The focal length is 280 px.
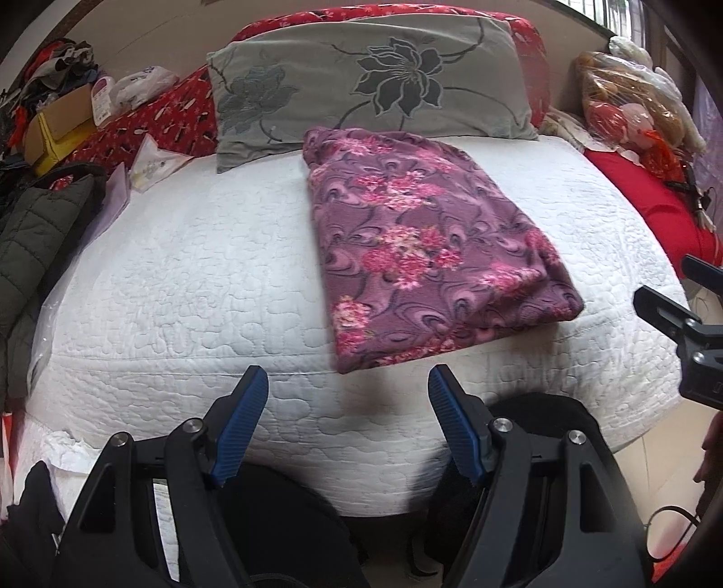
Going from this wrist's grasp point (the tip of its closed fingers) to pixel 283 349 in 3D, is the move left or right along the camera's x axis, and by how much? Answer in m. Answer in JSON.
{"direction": "left", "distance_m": 0.054}

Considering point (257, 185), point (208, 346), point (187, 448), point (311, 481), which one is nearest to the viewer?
point (187, 448)

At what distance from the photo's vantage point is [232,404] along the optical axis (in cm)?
8.1

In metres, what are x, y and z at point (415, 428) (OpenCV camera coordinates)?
(0.039, 0.084, 0.163)

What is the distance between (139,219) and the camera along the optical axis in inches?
15.39

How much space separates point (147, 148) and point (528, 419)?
2.854ft

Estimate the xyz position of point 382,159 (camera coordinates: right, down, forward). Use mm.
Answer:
(29, -149, 274)

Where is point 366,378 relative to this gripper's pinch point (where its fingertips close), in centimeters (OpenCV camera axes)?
(0.8, 2.0, 5.2)

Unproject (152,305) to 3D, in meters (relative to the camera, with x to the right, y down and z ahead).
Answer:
(-0.223, 0.009, 0.246)

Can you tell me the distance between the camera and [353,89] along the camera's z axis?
375 mm

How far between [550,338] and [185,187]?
58.8cm

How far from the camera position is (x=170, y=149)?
0.502 meters

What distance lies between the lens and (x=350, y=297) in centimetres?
18.9

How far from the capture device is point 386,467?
154mm

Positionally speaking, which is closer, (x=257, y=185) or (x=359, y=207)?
(x=359, y=207)

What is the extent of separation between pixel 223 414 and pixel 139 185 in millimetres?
723

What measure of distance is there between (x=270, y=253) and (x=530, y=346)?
0.815 feet

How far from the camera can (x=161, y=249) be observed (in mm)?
304

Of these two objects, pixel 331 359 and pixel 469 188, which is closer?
pixel 331 359

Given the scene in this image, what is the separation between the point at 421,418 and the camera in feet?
0.544

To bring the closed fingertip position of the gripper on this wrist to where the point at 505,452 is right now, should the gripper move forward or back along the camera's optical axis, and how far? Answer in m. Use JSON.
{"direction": "back", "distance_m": 0.072}

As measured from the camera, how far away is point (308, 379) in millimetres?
185

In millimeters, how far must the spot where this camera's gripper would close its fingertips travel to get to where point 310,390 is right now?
65

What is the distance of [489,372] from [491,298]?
5.3 cm

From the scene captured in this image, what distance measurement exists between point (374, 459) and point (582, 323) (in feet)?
0.690

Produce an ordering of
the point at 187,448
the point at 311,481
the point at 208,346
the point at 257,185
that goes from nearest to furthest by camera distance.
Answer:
the point at 187,448 < the point at 311,481 < the point at 208,346 < the point at 257,185

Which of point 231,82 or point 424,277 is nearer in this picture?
point 424,277
